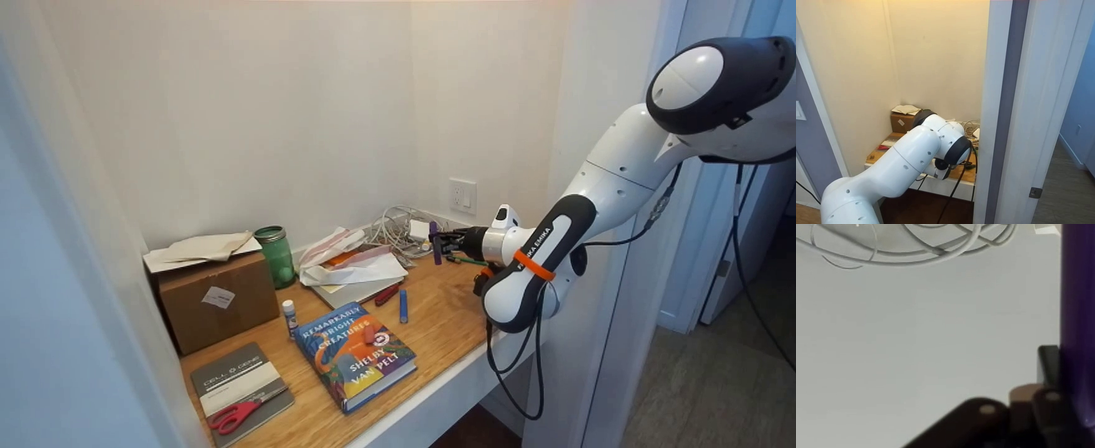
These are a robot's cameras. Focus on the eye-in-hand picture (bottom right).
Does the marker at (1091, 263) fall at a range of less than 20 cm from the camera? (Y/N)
Y
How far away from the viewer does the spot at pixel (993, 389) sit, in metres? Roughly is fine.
about 0.57 m
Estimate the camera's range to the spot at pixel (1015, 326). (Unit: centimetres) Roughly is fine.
about 55 cm
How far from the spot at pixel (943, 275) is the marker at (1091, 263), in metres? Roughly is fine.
about 0.42 m
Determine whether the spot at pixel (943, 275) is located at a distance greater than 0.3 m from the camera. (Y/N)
Y
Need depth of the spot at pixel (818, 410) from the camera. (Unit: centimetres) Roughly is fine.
about 59 cm
